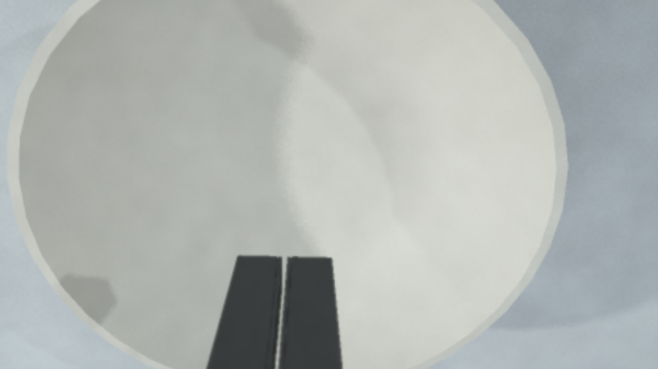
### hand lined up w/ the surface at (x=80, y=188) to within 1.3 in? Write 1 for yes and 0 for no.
0

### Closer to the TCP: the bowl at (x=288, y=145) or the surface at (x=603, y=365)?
the bowl

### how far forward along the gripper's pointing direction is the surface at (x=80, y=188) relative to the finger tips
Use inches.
2.0 in

